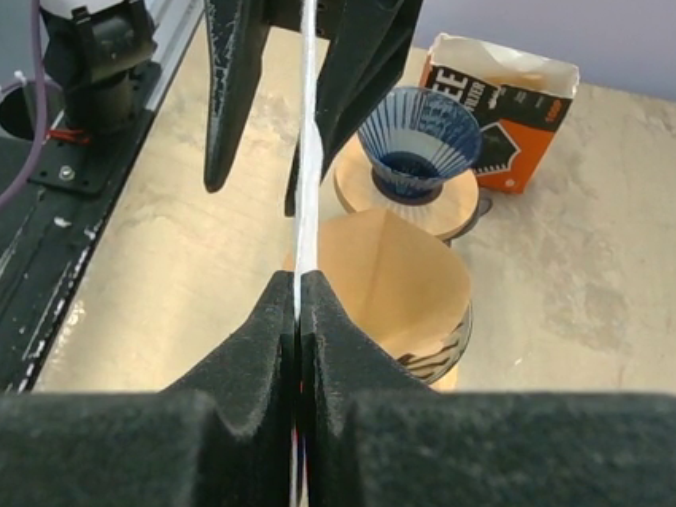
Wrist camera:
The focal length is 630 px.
### the spot at pixel (665,86) vs the spot at pixel (8,78), which is further away
A) the spot at pixel (665,86) B) the spot at pixel (8,78)
A

### the spot at pixel (72,236) vs the spot at pixel (525,161), which is further away
A) the spot at pixel (525,161) B) the spot at pixel (72,236)
A

### the spot at pixel (581,301) vs the spot at pixel (597,73), which is further away
A) the spot at pixel (597,73) B) the spot at pixel (581,301)
A

### What's the depth to the spot at pixel (508,78)?
A) 56.6 centimetres B) 30.3 centimetres
A

